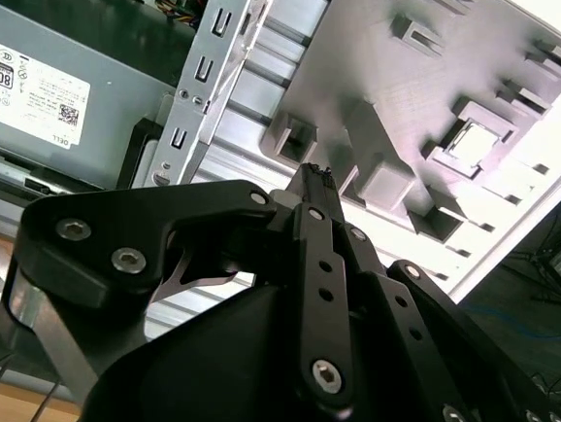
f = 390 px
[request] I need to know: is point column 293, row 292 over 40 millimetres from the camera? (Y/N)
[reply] Y
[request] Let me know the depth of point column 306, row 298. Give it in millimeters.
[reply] 81 millimetres
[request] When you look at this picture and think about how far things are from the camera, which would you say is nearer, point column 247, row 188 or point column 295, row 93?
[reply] point column 247, row 188
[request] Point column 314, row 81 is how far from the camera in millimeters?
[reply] 342 millimetres
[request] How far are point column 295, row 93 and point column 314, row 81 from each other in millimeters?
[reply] 21 millimetres
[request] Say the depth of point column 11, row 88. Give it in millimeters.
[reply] 201 millimetres
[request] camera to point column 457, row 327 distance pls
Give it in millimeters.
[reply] 102 millimetres
